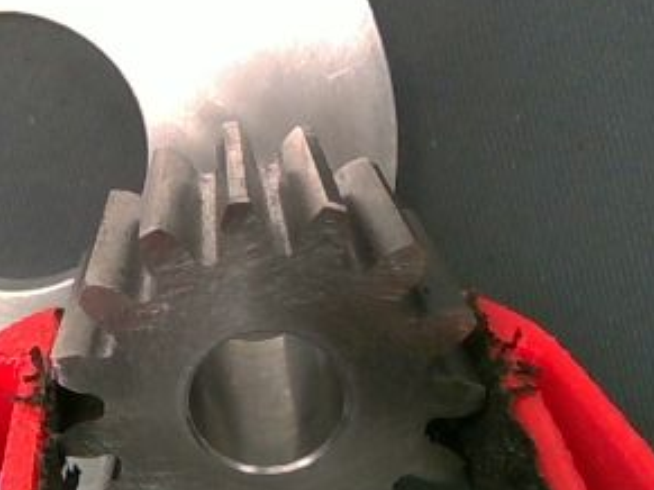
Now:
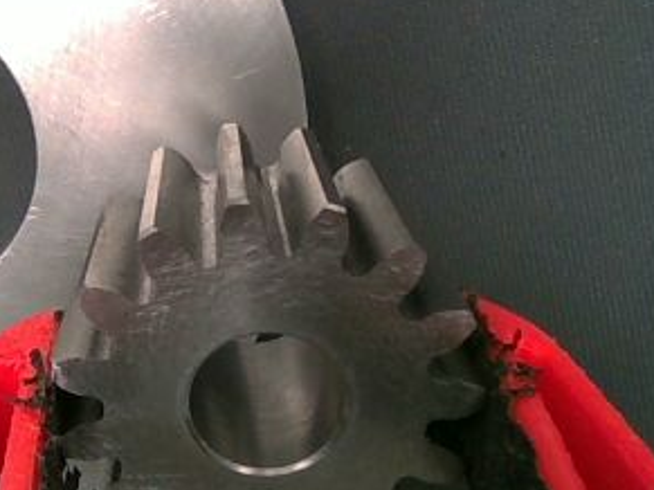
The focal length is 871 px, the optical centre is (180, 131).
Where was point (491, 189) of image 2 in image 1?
[570, 181]
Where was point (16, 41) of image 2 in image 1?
[129, 48]
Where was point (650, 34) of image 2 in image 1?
out of view
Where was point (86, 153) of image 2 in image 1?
[193, 149]
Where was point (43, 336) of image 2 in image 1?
on the gripper
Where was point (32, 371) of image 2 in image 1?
on the gripper
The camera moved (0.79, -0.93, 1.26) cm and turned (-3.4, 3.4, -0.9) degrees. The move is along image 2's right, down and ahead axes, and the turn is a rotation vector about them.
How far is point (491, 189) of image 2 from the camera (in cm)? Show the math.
Same point in image 1: (570, 181)
Lens distortion: small
With the camera's turn undone = (570, 181) rotated by (3.4, -3.4, 0.9) degrees = (508, 134)
Parallax in y = 134 - 189 = -55 px
Pixels from centre = 134 - 131 = 3 px
Depth = (focal length × move down - pixels from centre × move ahead) / parallax = (871 × (-0.93) - 3 × 1.26) / (-55) = (-810.03 - 3.78) / (-55) = -813.81 / (-55) = 14.8 cm
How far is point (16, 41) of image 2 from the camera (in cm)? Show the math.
Same point in image 1: (129, 48)
Lens distortion: small
With the camera's turn undone = (129, 48) rotated by (3.4, -3.4, 0.9) degrees = (78, -6)
Parallax in x = 78 - 16 = 62 px
Pixels from centre = 78 - 180 = -102 px
Depth = (focal length × move right - pixels from centre × move ahead) / parallax = (871 × 0.79 - (-102) × 1.26) / 62 = (688.09 - (-128.52)) / 62 = 816.61 / 62 = 13.2 cm
